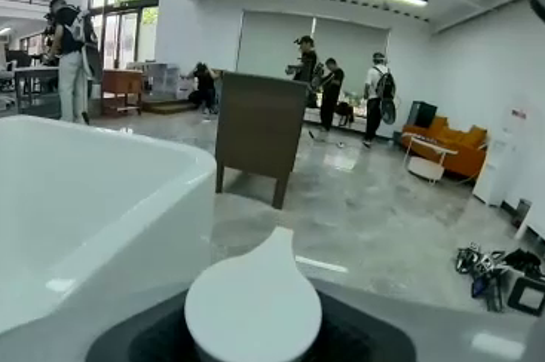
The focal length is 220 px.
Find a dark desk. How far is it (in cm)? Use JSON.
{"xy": [259, 135], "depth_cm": 123.8}
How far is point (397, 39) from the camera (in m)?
3.855
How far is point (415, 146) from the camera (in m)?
3.379
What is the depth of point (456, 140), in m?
2.727
